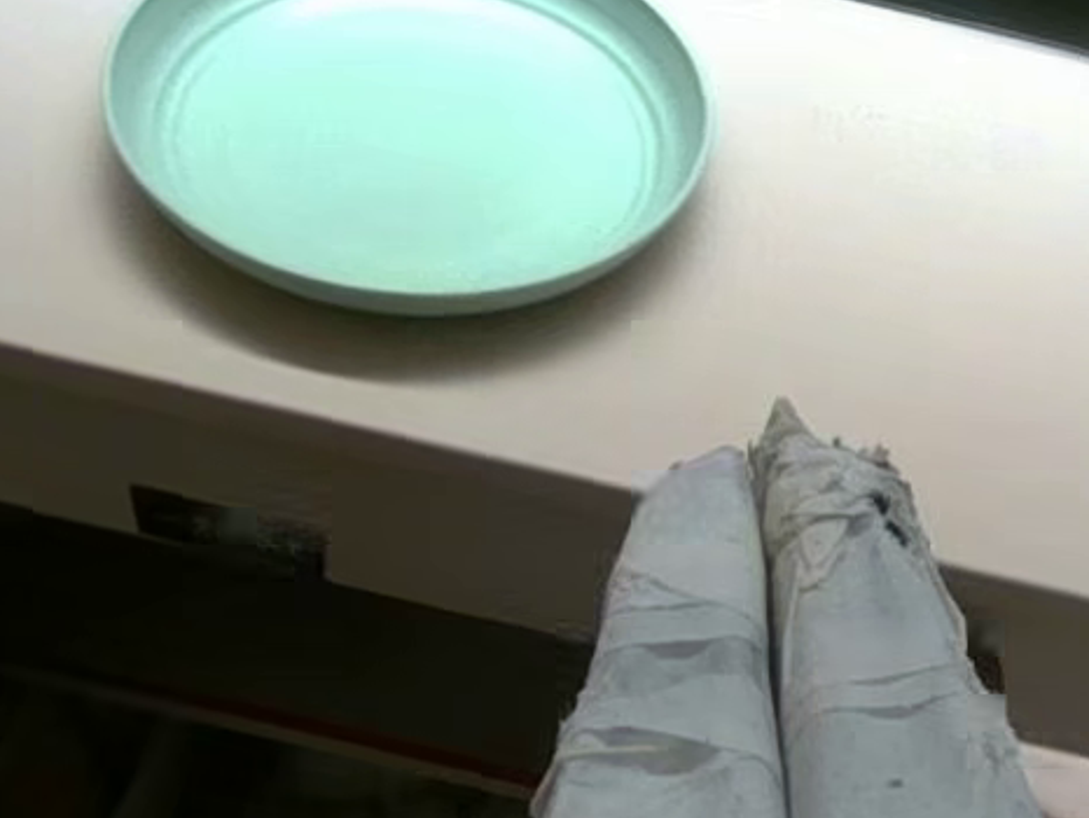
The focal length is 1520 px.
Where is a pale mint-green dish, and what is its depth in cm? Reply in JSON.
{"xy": [407, 115], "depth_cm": 53.5}
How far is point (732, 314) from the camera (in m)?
0.497
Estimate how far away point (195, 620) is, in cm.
89.4
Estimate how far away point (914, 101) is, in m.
0.585
